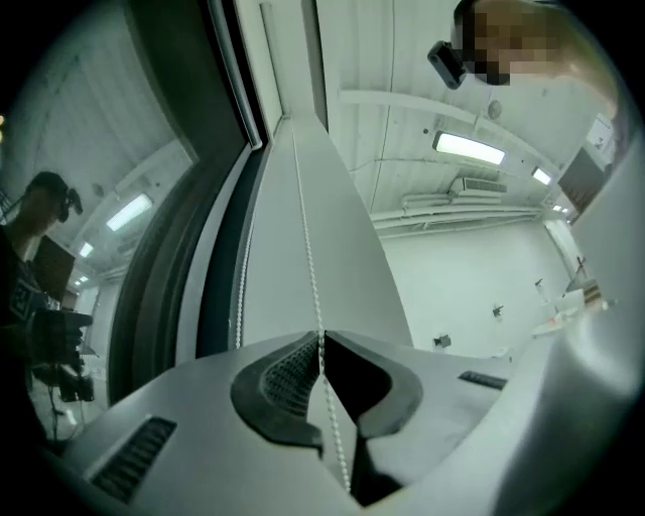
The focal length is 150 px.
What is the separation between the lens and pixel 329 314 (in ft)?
0.67

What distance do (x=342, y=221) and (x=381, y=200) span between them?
1.95 metres

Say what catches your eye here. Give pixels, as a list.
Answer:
- bead chain (302, 217)

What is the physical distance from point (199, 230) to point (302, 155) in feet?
1.31

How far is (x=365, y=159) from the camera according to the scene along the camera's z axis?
4.668 ft

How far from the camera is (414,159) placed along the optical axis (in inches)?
55.81

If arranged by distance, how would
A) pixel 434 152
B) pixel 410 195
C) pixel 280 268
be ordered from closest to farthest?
pixel 280 268, pixel 434 152, pixel 410 195

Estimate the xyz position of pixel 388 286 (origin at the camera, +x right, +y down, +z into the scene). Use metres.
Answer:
(0.097, 0.042, 0.210)

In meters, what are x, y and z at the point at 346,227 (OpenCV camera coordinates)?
(0.044, -0.056, 0.271)

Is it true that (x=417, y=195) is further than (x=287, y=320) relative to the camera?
Yes

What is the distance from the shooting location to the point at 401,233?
206.2cm

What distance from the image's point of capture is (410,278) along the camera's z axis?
184.5cm

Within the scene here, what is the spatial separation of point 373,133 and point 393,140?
0.792ft

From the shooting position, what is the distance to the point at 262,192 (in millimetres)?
347

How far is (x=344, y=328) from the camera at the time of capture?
0.19 m

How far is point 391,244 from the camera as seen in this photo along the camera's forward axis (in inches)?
83.35

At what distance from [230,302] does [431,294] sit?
221.0 cm

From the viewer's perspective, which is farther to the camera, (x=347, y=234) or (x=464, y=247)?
(x=464, y=247)
